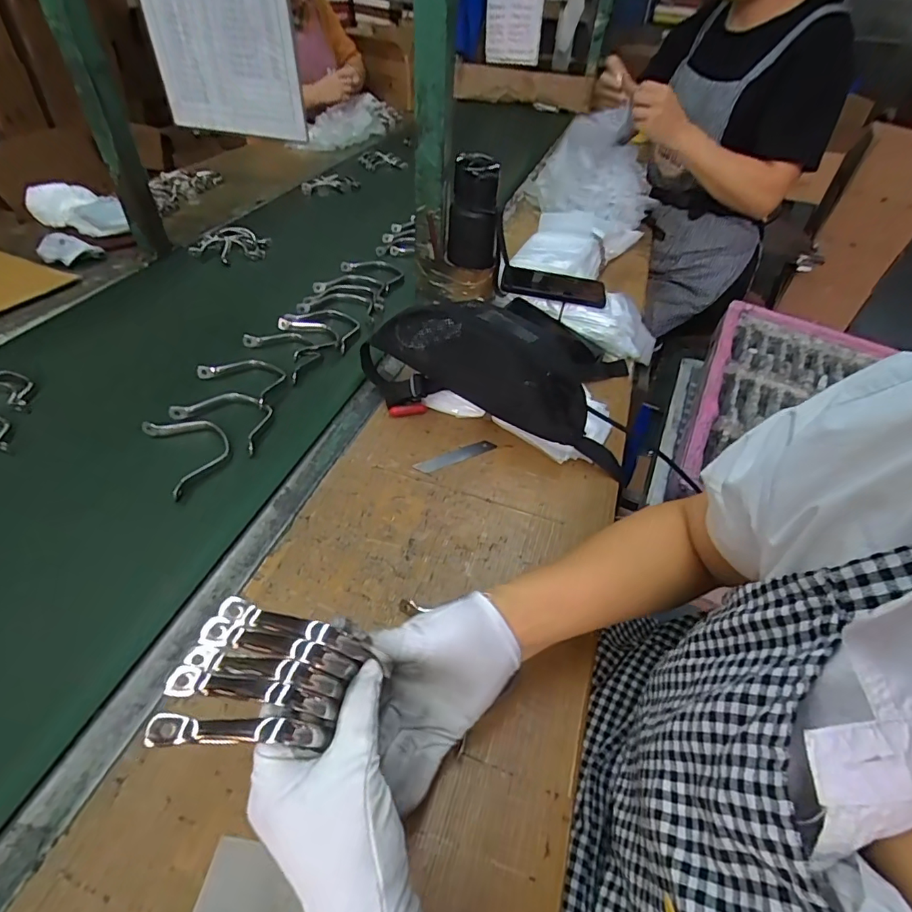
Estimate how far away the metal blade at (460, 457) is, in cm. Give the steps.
Opposite edges: (418, 471), (493, 443)
Real size ≈ 9.5 cm
Size in the image = √((493 - 418)² + (471 - 443)²) = 80 px
Focal length ≈ 490 px
Distance = focal length × real size / size in the image = 490 × 9.5 / 80 = 58.2 cm
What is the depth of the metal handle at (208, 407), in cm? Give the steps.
Opposite edges: (168, 408), (255, 449)
Real size ≈ 11.6 cm
Size in the image = √((255 - 168)² + (449 - 408)²) = 96 px
Distance = focal length × real size / size in the image = 490 × 11.6 / 96 = 59.2 cm
